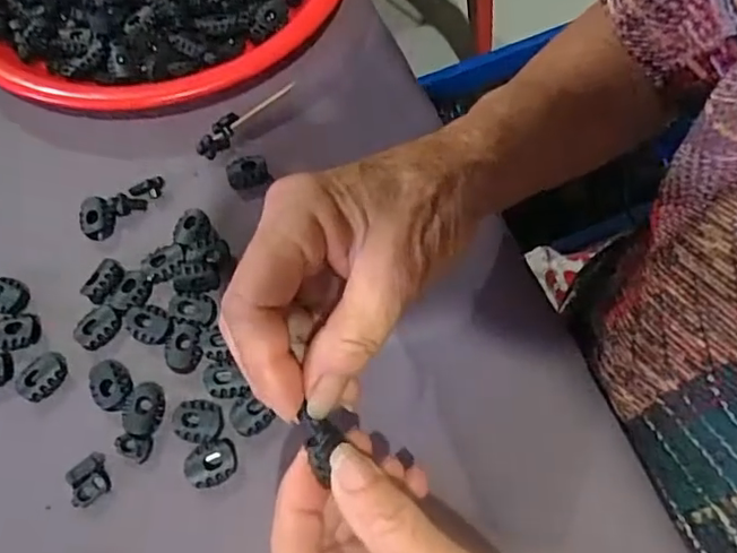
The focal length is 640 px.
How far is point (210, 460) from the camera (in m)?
0.27
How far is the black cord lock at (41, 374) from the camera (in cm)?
29.7
